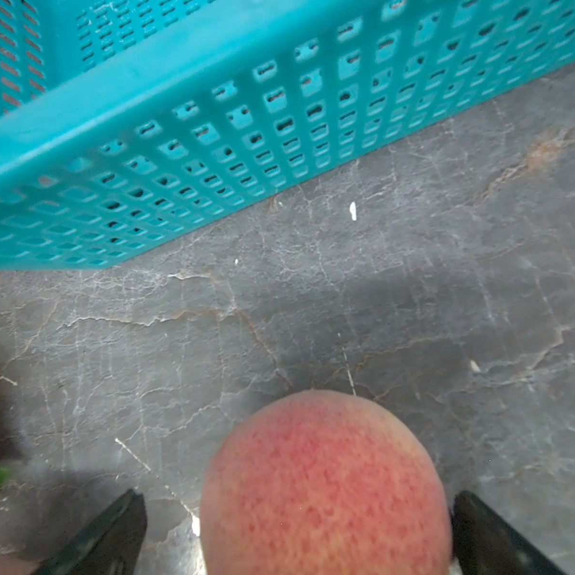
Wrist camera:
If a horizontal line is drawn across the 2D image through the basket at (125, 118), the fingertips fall below it.
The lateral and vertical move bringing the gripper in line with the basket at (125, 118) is 1.3 in left and 3.4 in up.
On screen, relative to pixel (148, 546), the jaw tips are higher.
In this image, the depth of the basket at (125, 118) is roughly 2.3 in.
